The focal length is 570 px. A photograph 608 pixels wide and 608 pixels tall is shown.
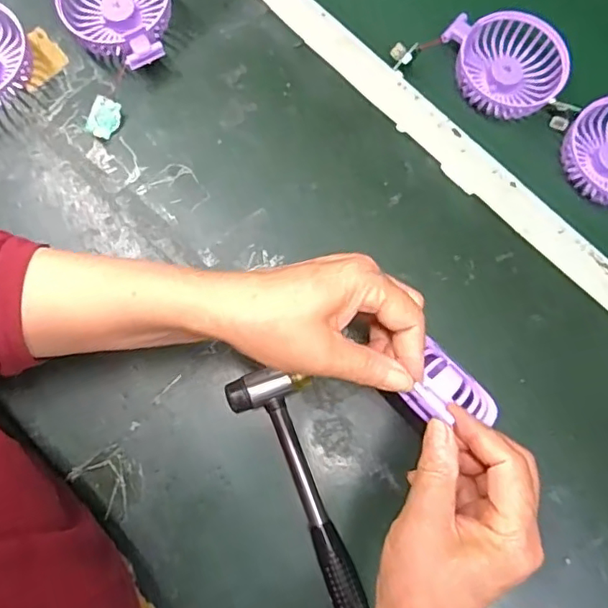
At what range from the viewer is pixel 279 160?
0.46 m

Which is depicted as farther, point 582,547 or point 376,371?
point 582,547

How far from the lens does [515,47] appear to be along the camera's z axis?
498 millimetres

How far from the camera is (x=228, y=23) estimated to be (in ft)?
1.56

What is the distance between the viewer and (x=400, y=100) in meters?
0.47

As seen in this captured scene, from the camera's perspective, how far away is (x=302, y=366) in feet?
1.00

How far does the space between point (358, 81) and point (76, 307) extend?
0.987 ft

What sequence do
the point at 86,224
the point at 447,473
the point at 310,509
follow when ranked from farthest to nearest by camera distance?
the point at 86,224 → the point at 310,509 → the point at 447,473

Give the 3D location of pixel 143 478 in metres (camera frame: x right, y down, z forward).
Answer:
(-0.117, 0.126, 0.412)

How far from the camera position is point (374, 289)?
1.019 feet

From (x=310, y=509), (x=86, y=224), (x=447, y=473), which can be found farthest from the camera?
(x=86, y=224)

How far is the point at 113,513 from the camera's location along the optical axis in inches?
15.96

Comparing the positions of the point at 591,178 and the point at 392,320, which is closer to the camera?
the point at 392,320

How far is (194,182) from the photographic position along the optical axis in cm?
45.3

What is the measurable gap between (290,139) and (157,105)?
114 mm

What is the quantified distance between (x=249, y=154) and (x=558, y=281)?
0.865ft

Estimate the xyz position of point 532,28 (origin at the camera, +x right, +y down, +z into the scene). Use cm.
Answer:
(19.7, -23.9, 49.5)

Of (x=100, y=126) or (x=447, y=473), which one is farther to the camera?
(x=100, y=126)

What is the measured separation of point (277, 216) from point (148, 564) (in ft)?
0.89

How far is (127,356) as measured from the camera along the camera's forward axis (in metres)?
0.43

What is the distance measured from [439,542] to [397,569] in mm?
26

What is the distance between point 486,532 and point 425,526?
0.098ft

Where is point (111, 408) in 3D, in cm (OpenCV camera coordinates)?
(-14.4, 7.7, 41.9)
